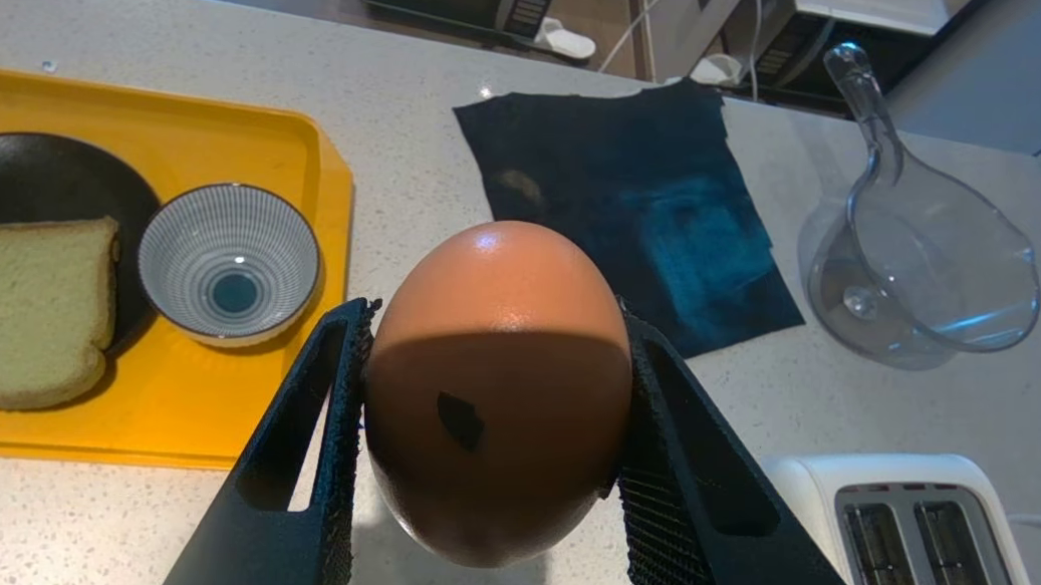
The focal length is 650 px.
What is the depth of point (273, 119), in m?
0.532
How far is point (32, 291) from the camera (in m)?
0.428
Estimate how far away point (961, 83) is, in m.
0.864
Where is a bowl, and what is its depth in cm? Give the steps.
Pixel: (229, 259)
Edges: (159, 210), (299, 314)
Apparent size = √((299 − 159)² + (314 − 210)²) = 174 px
Real size ≈ 11.7 cm
Depth = focal length × real size / apparent size = 650 × 11.7 / 174 = 43.7 cm
